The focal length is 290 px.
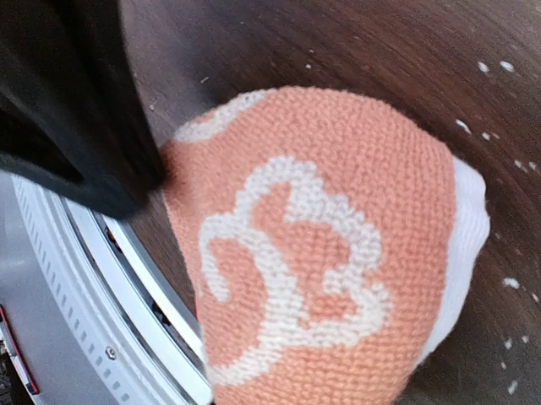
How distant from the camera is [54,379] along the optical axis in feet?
0.71

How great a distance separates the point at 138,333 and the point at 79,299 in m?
0.06

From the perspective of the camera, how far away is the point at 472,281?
7.9cm

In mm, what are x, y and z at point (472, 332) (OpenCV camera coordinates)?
(71, 47, 78)

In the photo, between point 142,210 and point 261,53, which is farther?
point 261,53

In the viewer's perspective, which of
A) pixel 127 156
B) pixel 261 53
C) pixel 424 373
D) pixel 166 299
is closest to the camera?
pixel 127 156

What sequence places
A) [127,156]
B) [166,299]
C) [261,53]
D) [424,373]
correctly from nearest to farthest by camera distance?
[127,156], [424,373], [261,53], [166,299]

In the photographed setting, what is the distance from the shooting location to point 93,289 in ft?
0.52

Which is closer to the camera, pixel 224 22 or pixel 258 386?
pixel 258 386

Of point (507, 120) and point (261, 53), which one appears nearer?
point (507, 120)

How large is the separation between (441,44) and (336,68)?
4.1 cm

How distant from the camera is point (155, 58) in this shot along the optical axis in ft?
0.43

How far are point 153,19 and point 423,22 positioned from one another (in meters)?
0.14

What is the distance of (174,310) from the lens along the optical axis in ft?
0.43

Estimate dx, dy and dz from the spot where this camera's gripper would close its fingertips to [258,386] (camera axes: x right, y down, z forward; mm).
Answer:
(-4, -24, -52)

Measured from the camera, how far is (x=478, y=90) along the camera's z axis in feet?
0.25

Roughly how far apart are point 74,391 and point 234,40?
0.33 meters

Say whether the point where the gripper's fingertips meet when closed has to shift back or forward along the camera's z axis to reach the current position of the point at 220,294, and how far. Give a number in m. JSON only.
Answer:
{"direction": "back", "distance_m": 0.044}

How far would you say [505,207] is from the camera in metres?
0.07

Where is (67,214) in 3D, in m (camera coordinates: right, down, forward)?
(-0.149, 0.010, 0.168)

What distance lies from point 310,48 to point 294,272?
0.09 meters

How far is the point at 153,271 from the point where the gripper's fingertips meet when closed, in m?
0.08

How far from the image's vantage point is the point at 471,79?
7.6 centimetres

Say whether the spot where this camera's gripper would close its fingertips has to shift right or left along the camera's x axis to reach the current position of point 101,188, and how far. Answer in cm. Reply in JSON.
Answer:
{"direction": "left", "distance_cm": 4.0}

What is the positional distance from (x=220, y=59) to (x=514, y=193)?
0.414ft

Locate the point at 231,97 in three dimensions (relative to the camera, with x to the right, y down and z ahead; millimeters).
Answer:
(-18, -42, 112)

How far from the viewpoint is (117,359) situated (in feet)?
0.50
